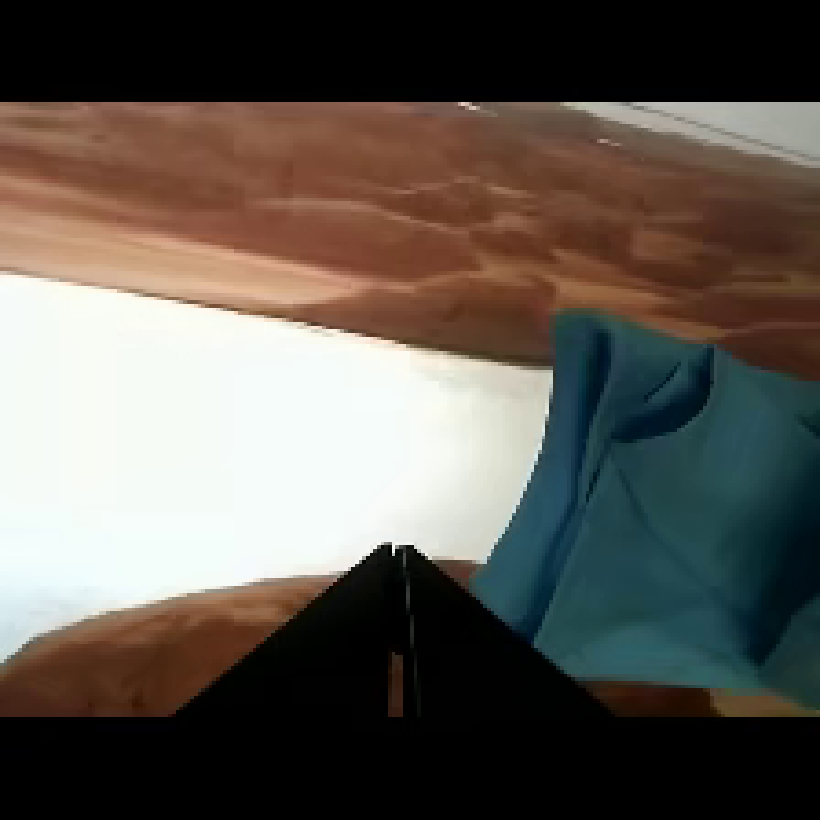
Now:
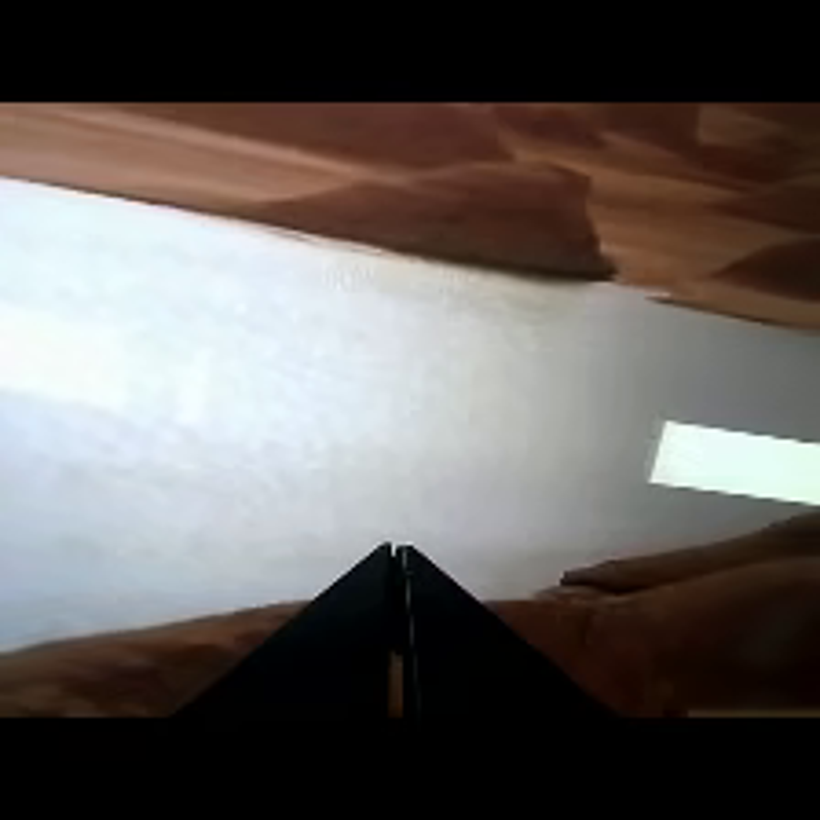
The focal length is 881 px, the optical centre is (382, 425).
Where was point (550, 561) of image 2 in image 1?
hidden
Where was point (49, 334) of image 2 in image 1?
[41, 428]
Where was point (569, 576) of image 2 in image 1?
hidden
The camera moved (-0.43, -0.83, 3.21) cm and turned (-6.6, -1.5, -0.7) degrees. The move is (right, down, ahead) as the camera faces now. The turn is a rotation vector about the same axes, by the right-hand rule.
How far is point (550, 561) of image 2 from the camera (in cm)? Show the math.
Same point in image 1: hidden, so can't triangulate
Estimated depth ~ 45.3 cm
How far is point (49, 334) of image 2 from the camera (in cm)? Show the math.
Same point in image 1: (41, 428)
Lens distortion: small
With the camera's turn undone = (41, 428) rotated by (6.6, 1.5, 0.7) degrees = (66, 323)
Disparity in x = 66 - 49 = 17 px
Pixels from centre = 66 - 382 = -316 px
Depth = (focal length * move right - pixels from centre * move ahead) / disparity = (881 * (-0.43) - (-316) * 3.21) / 17 = (-378.83 - (-1014.36)) / 17 = 635.53 / 17 = 37.4 cm
